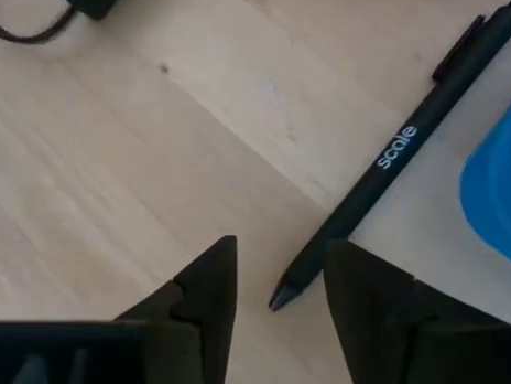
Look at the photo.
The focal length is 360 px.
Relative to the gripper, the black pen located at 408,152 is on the right.
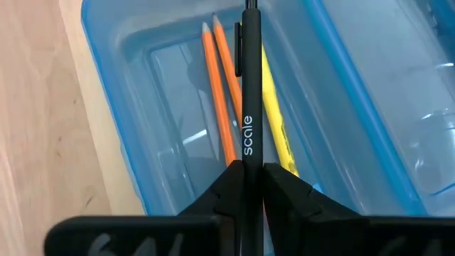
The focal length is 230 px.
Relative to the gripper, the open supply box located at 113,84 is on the left.
